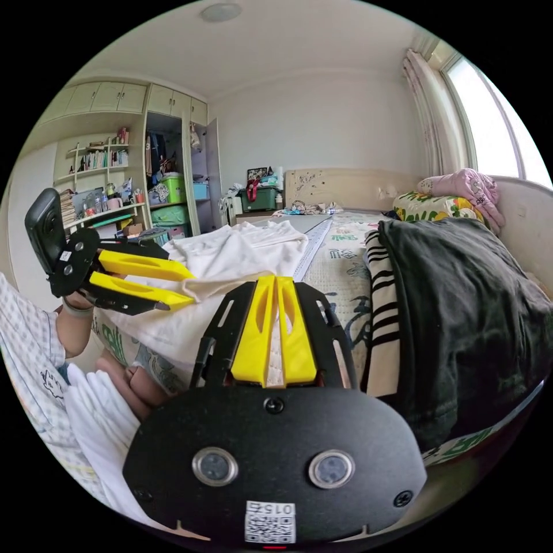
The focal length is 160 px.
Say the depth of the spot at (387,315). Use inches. 5.9 inches
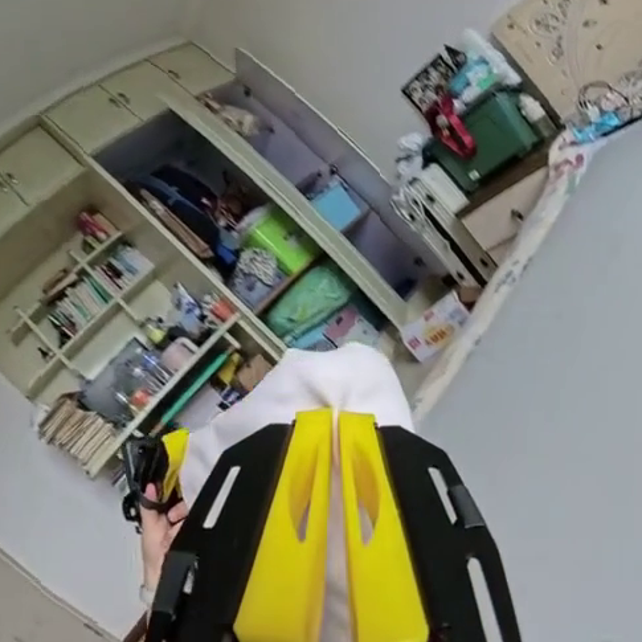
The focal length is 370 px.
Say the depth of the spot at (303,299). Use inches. 101.6 inches
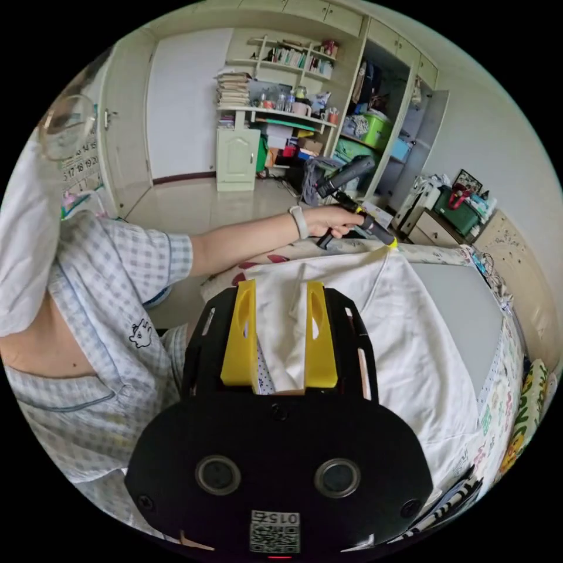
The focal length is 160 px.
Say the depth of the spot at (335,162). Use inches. 51.2 inches
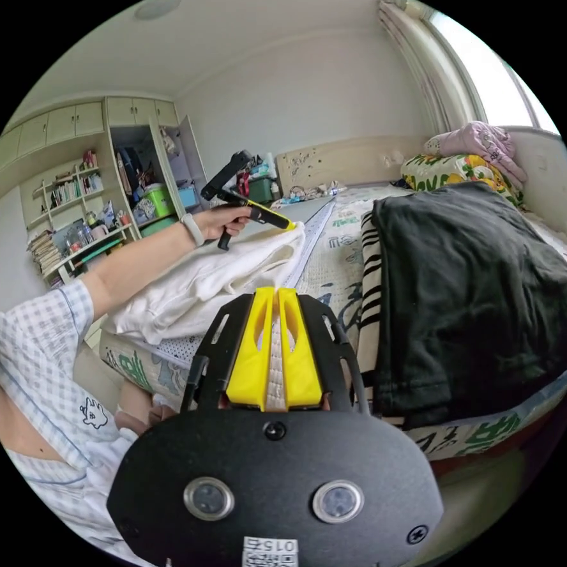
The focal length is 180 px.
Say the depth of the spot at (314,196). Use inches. 73.4 inches
